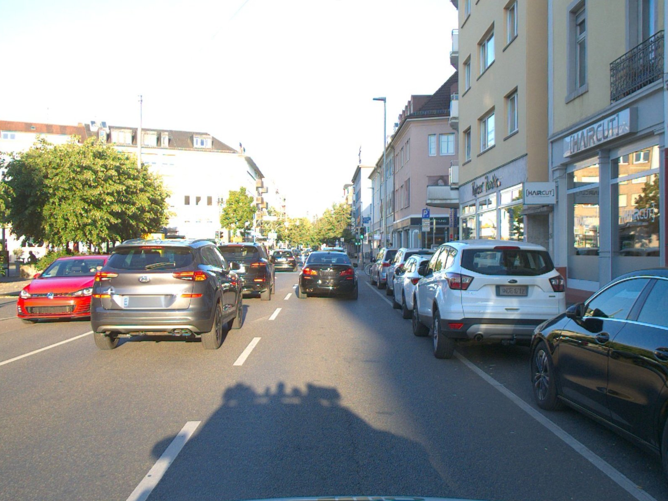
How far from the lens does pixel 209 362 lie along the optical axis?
30.4ft

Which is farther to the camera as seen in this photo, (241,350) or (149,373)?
(241,350)

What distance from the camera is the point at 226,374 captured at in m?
8.37

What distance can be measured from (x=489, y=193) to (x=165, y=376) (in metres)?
21.1

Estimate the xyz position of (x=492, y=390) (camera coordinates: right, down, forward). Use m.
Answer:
(1.75, 1.48, 7.45)

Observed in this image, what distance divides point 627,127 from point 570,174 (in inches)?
186

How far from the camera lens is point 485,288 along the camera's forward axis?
910cm

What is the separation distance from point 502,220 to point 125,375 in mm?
19684

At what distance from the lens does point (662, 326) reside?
460 cm

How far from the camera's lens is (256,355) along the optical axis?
388 inches

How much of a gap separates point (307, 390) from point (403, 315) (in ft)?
30.3

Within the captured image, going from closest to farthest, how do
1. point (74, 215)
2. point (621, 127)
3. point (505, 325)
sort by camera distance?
point (505, 325), point (621, 127), point (74, 215)

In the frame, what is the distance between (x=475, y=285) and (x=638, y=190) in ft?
41.4

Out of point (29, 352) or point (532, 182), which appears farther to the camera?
point (532, 182)

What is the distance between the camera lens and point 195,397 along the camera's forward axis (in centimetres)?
703

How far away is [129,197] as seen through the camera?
39.2 meters

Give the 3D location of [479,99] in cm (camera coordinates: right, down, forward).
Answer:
(624, -614, 2877)

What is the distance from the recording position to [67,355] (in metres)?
9.74

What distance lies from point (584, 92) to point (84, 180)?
25214 millimetres

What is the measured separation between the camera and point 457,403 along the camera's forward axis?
689 centimetres

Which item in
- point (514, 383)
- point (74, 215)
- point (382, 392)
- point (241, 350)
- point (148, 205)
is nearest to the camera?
point (382, 392)

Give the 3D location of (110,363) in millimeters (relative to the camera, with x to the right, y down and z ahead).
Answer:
(-2998, 1454, 9074)

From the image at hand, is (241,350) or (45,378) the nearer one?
(45,378)
